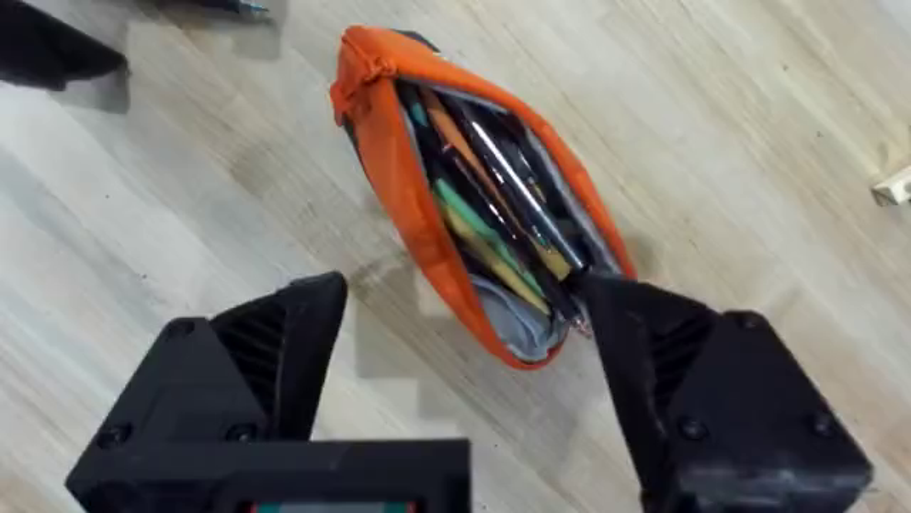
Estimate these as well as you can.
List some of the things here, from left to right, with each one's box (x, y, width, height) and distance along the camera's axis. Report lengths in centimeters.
- black plastic object: [0, 0, 127, 91], 28.0 cm
- orange pencil case: [330, 26, 305, 343], 27.6 cm

